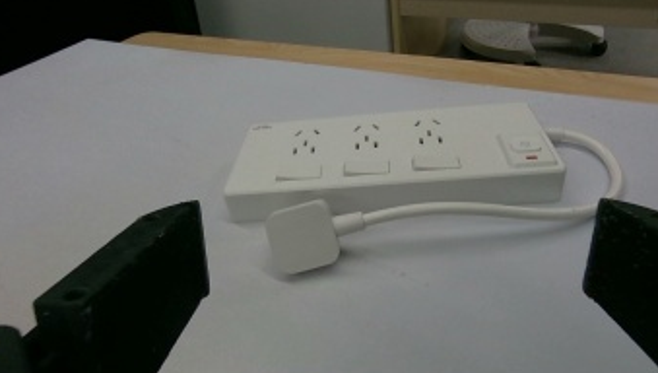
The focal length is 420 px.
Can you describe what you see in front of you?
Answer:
I see a white power strip with its cord and plug lying on a pale tabletop, with dark gripper jaws at the left and right edges of the view.
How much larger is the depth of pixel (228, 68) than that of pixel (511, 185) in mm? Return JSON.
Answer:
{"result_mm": 250}
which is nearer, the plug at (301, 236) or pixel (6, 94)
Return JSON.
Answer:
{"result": "plug at (301, 236)"}
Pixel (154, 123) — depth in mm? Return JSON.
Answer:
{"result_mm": 416}
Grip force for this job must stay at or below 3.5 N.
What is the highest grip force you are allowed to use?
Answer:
The highest grip force I may use is 3.5 N.
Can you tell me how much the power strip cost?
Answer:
I can't tell its price from this picture.
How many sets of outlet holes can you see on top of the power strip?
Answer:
Three sets.
